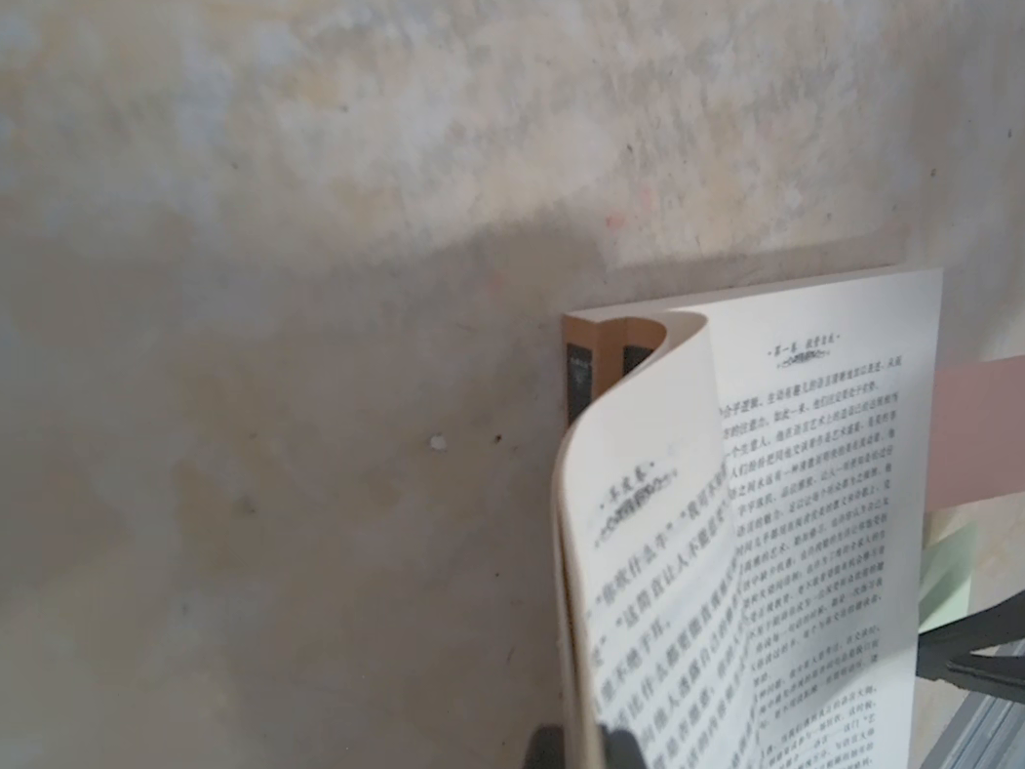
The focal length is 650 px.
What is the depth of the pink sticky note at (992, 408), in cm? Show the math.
Real size ≈ 5.0 cm
Edge pixels: (987, 499), (996, 359)
Size in the image = √((996 − 987)² + (499 − 359)²) = 140 px
Distance = focal length × real size ÷ size in the image = 650 × 5.0 ÷ 140 = 23.2 cm
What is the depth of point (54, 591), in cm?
9.8
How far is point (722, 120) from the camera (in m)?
0.161
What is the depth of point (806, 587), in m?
0.203
